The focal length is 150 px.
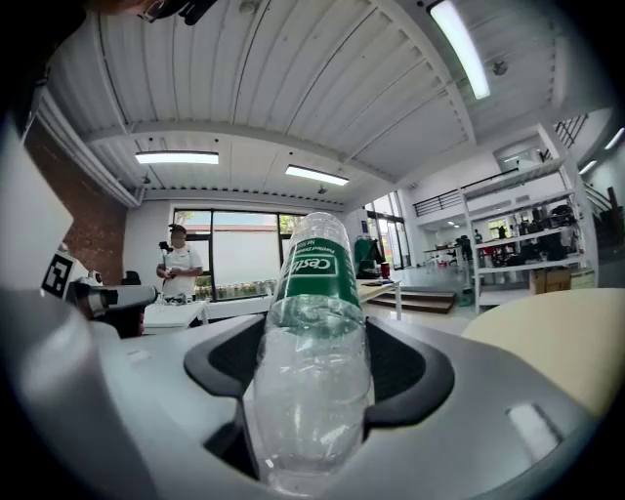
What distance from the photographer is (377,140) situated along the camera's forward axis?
1.949 metres

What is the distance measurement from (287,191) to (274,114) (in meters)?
2.079

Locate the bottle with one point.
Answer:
(314, 333)

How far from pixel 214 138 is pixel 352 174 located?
2.573m

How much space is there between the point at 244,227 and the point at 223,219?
551mm

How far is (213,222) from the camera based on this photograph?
9.797 feet

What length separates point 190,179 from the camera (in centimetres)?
219.1

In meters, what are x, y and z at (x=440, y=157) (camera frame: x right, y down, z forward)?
(2.400, -1.695, 2.096)

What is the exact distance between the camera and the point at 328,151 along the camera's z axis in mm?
2129

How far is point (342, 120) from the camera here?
5.211 feet

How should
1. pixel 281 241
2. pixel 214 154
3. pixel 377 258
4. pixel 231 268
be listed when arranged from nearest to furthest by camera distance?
pixel 214 154, pixel 231 268, pixel 281 241, pixel 377 258

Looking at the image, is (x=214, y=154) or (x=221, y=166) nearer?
(x=214, y=154)

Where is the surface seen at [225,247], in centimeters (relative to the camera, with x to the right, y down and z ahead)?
(-212.6, 6.3, 306.3)

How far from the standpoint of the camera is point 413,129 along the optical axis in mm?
1650

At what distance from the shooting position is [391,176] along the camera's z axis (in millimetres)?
3007

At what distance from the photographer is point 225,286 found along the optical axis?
2.924 metres

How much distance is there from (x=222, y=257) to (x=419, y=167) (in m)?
4.737

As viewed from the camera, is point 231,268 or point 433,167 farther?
point 231,268
